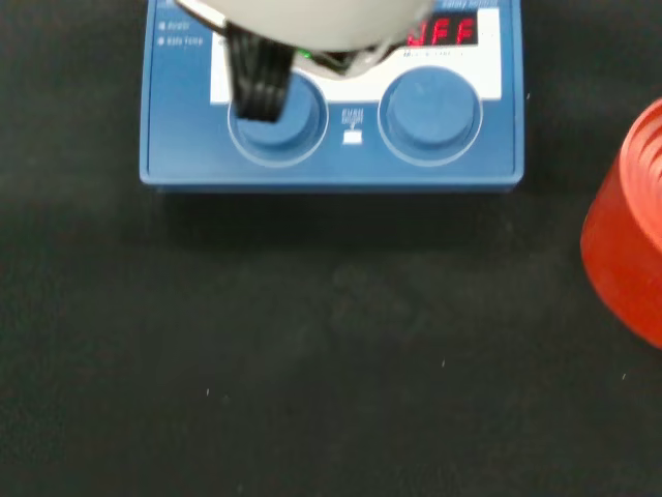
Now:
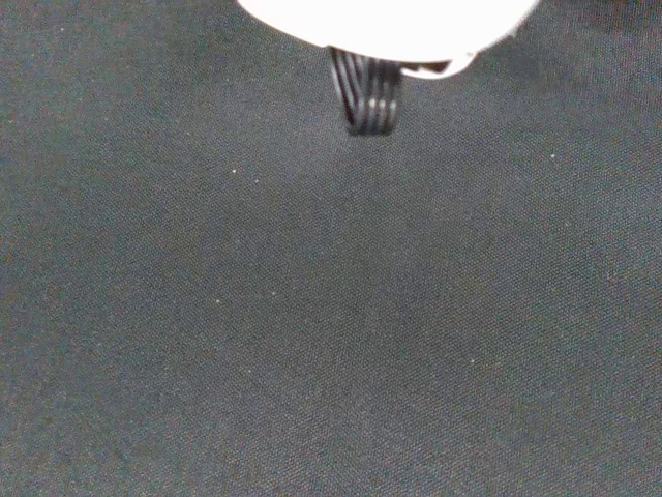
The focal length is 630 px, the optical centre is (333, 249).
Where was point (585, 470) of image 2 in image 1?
out of view
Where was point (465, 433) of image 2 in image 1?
out of view
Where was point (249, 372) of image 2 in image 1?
out of view
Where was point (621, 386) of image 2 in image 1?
out of view
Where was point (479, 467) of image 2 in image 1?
out of view
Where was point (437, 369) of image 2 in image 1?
out of view
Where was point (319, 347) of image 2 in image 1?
out of view
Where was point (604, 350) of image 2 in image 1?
out of view
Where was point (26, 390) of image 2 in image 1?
out of view
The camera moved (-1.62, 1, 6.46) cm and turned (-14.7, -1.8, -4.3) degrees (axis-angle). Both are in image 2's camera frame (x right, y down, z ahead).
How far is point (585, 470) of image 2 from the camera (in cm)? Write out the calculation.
In image 1: out of view, so can't triangulate
Depth by eye ≈ 16.3 cm
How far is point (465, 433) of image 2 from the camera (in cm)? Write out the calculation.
In image 1: out of view, so can't triangulate
Depth by eye ≈ 16.6 cm
